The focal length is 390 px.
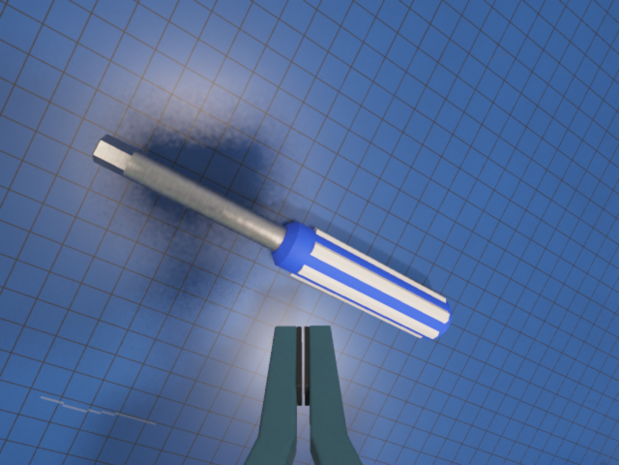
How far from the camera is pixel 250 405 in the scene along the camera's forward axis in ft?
0.518

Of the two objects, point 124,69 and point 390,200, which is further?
point 390,200

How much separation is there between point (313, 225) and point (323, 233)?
1.2cm

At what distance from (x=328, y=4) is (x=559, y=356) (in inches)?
7.78

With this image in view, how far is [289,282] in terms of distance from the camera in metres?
0.154

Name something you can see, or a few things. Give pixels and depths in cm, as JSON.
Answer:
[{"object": "screwdriver", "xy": [292, 246], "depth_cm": 13.2}]

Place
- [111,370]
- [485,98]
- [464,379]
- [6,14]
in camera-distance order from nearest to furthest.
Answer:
[6,14] < [111,370] < [485,98] < [464,379]

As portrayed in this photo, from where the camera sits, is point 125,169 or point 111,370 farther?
point 111,370

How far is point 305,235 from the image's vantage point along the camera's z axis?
0.135 m

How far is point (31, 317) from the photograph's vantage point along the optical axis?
13.2cm

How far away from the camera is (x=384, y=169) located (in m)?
0.156

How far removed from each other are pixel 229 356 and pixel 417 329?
0.074 meters

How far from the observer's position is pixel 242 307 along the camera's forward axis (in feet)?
0.493

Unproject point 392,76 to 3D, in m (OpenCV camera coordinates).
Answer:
(0.032, -0.061, 0.151)

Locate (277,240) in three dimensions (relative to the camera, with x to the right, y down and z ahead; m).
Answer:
(-0.011, 0.003, 0.135)

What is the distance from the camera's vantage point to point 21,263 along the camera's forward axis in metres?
0.128

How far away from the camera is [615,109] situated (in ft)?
0.595

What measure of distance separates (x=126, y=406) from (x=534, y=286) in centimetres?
18.5
